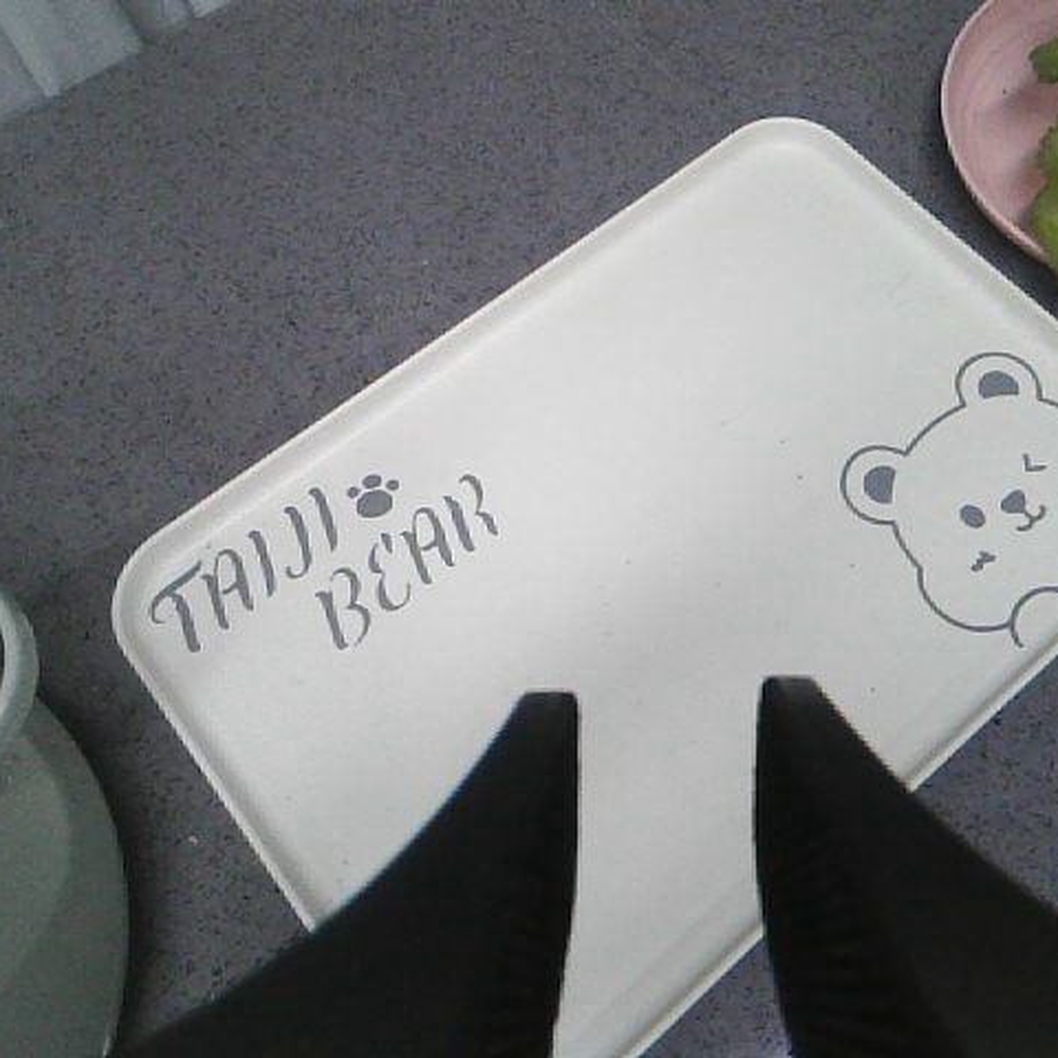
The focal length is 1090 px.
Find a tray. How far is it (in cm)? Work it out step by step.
Pixel: (726, 452)
Endpoints: (288, 896), (969, 250)
Size in the image = sqrt((969 - 288)^2 + (896 - 250)^2) = 939 px
Actual size ≈ 38.0 cm
Depth = focal length * actual size / size in the image = 1090 * 38.0 / 939 = 44.1 cm
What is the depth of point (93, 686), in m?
0.43
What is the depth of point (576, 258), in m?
0.50
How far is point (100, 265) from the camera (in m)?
0.52
